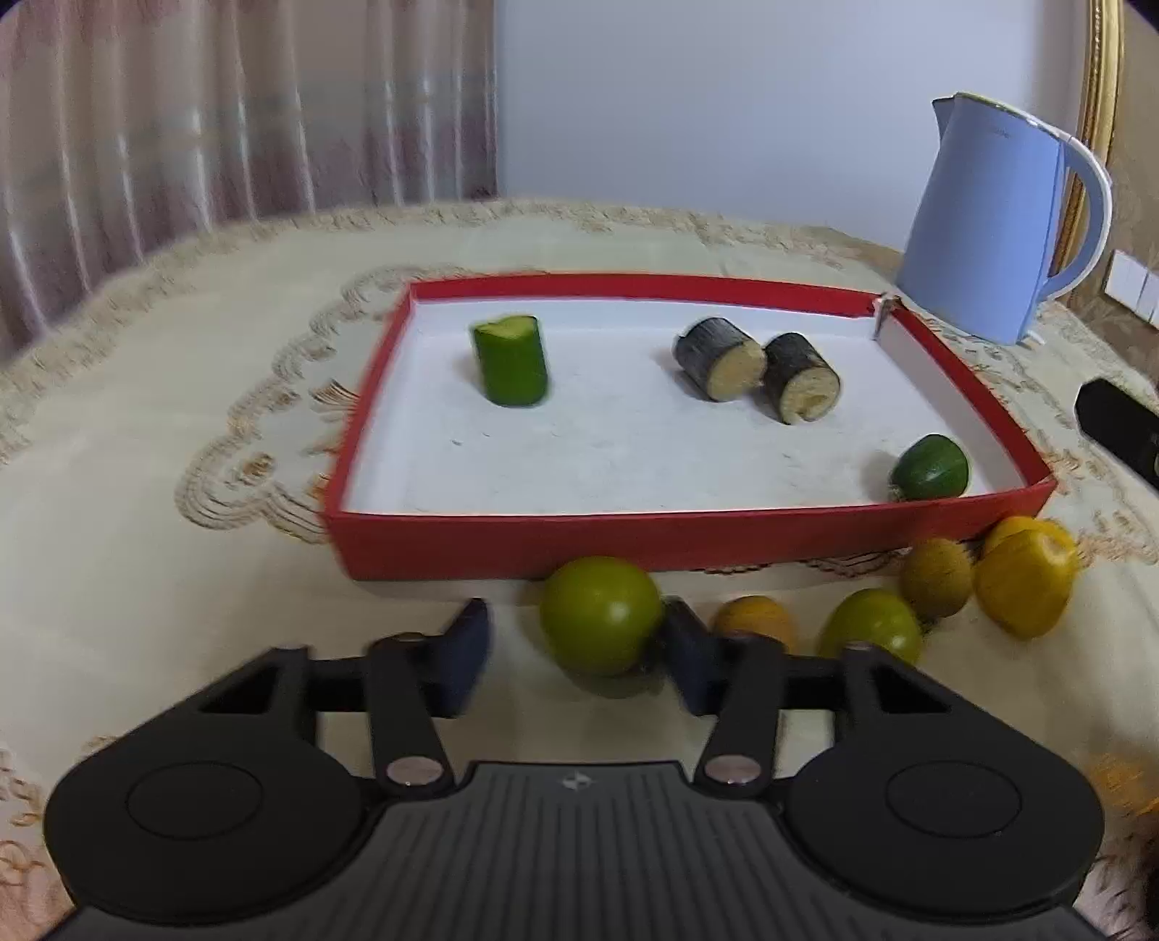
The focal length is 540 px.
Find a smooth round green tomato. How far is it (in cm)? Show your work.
Location: (601, 609)
Opposite edges: (591, 673), (609, 556)
Span in pixels = √((609 − 591)² + (673 − 556)²) = 118 px
True span ≈ 3.2 cm
Depth = focal length × true span / span in pixels = 540 × 3.2 / 118 = 14.6 cm
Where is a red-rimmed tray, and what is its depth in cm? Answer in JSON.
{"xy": [448, 485], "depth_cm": 21.1}
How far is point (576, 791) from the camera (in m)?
0.056
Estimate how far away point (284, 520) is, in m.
0.195
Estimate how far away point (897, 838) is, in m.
0.042
